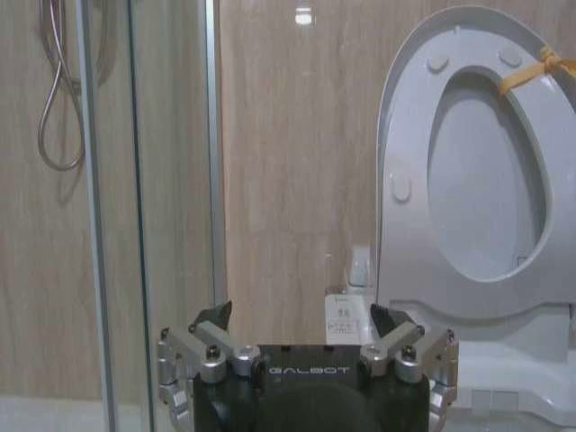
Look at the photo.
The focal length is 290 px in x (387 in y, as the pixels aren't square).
Of the spot at pixel (173,30) and the spot at pixel (546,40), which one is farther from the camera? Answer: the spot at pixel (546,40)
how far away is the spot at pixel (264,106) from the spot at pixel (546,40)
Use cm. Answer: 80 cm
I need the actual distance from the spot at pixel (173,30) to the spot at pixel (272,62), not the on-screen one. Use cm. Answer: 29 cm
For this image, determine the depth of the spot at pixel (272,62). Use cm. Answer: 87 cm
What's the distance from my viewpoint to the spot at pixel (271,253)? Use cm. Answer: 89 cm
